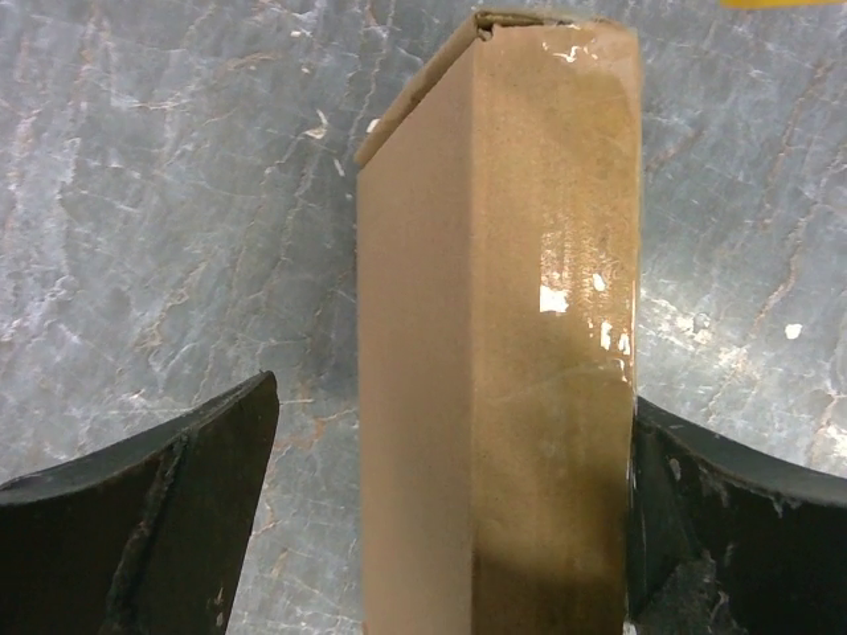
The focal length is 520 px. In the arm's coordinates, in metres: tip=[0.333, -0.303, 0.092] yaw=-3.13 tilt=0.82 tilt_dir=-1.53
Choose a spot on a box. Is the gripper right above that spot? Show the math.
Box: at (503, 331)
Where the gripper would land: (423, 386)
Error right in the picture ≈ 0.017 m
Error up in the picture ≈ 0.019 m
Picture right, in the arm's axes = (cos(yaw), sin(yaw)) = (cos(-3.13), sin(-3.13)) = (-1.000, -0.012)
Picture up, in the arm's axes = (-sin(yaw), cos(yaw)) = (0.012, -1.000)
Move = error right * picture right + error up * picture up = 0.017 * (-1.000, -0.012) + 0.019 * (0.012, -1.000) = (-0.017, -0.019) m
Target = tip + move = (0.333, -0.303) + (-0.017, -0.019) = (0.316, -0.322) m
Distance to move = sqrt((-0.017)^2 + (-0.019)^2) = 0.025 m
Lined up (within 0.02 m)? 0.025 >= 0.02, so no
